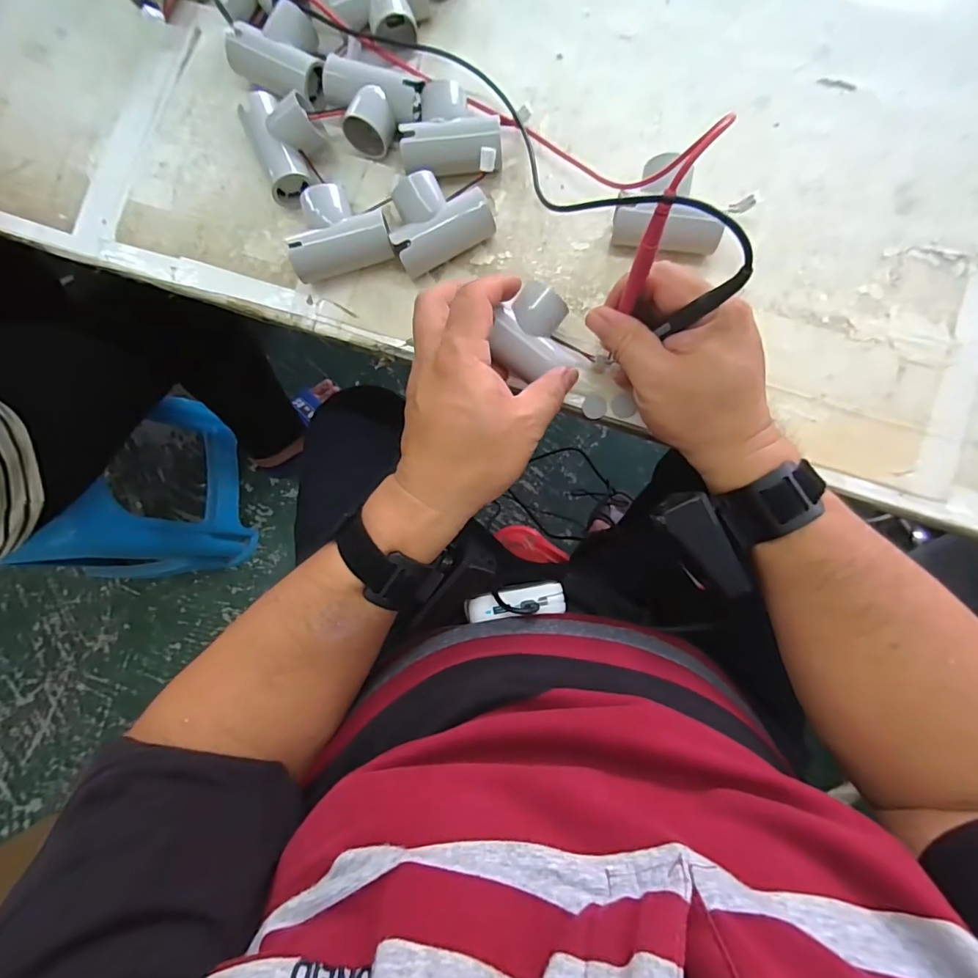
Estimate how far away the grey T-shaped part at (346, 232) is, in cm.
36.2
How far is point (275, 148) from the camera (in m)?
0.35
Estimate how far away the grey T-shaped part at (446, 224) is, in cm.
35.5
